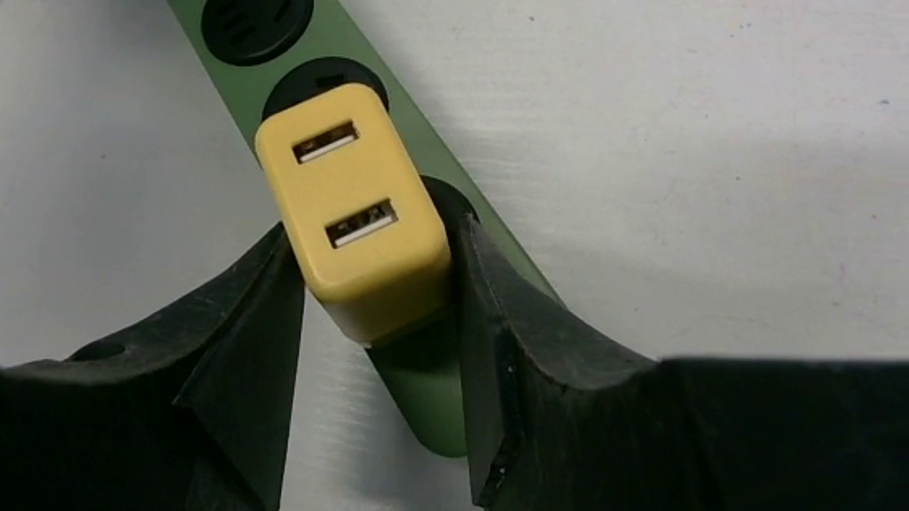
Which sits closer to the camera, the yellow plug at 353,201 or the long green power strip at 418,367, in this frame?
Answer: Going with the yellow plug.
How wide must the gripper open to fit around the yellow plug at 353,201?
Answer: Roughly 2.6 cm.
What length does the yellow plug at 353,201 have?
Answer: Looks like 5.2 cm.
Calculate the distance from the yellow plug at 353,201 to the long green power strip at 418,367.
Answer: Somewhere around 4.8 cm.
